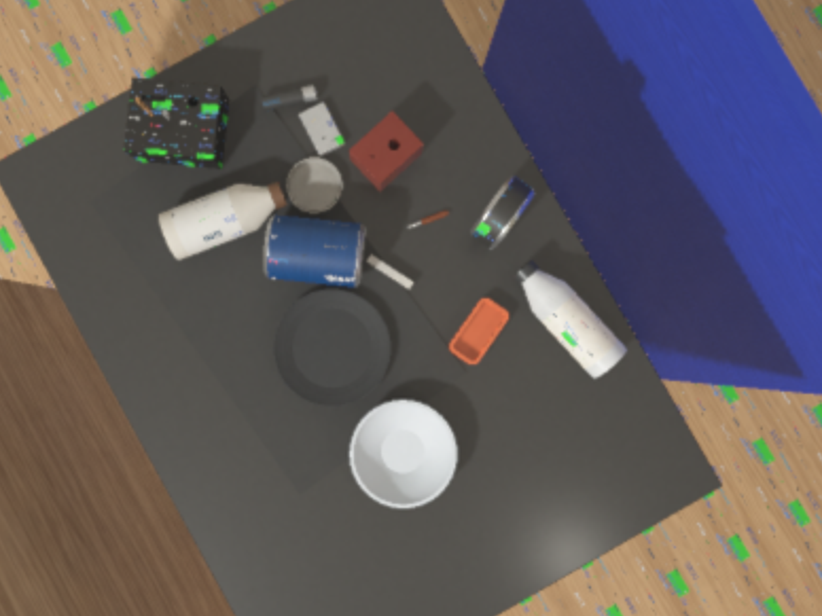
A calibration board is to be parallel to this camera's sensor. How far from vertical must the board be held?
87 deg.
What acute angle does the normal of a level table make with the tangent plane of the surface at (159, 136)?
90 deg.
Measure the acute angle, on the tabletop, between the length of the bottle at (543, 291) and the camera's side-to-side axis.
48 deg.
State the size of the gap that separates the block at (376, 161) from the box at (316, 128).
0.02 meters.
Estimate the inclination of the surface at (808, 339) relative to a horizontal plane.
90 deg.
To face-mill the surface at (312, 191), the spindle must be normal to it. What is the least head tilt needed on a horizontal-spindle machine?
90 deg.
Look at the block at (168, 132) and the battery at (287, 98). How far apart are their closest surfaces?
0.04 meters.
